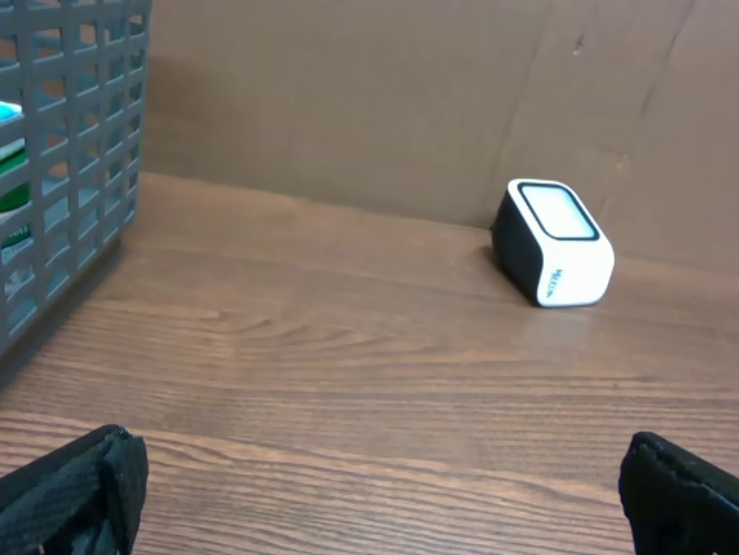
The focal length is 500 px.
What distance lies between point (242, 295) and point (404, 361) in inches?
5.77

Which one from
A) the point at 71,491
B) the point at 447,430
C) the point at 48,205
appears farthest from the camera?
the point at 447,430

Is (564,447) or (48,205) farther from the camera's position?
(564,447)

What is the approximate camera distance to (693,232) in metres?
0.636

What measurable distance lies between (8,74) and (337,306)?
27.4cm

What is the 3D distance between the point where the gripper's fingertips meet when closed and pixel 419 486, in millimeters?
216

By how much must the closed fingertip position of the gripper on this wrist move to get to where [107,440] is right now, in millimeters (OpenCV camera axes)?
(-46, -5, -7)

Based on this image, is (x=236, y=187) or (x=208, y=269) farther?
(x=236, y=187)

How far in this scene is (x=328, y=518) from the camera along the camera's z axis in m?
0.264

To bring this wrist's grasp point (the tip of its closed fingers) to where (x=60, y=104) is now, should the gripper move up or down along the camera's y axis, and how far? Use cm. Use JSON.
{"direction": "up", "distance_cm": 12.6}

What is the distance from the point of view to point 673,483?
7.9 centimetres

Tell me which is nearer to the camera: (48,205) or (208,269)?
(48,205)

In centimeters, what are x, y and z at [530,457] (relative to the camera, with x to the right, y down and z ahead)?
(10.5, 11.7, 32.4)

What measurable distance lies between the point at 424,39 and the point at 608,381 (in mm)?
387

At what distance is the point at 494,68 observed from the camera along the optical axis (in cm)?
54.3

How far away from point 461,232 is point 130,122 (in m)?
0.384

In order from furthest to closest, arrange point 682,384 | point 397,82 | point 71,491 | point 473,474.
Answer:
point 397,82 > point 682,384 > point 473,474 > point 71,491

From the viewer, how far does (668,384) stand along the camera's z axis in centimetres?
41.9

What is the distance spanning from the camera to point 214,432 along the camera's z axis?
297mm

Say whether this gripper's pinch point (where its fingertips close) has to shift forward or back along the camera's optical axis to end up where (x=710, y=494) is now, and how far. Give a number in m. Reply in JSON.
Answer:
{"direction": "back", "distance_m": 0.025}

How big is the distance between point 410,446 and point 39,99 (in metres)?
0.285

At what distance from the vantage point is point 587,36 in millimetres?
524

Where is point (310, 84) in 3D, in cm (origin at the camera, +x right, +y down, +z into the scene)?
(-6.6, -21.6, 55.9)

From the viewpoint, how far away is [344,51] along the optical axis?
0.541 m

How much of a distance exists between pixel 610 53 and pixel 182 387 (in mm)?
534

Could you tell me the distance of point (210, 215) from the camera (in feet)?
1.754

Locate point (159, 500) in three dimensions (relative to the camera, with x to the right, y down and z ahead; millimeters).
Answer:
(-108, 114, 256)
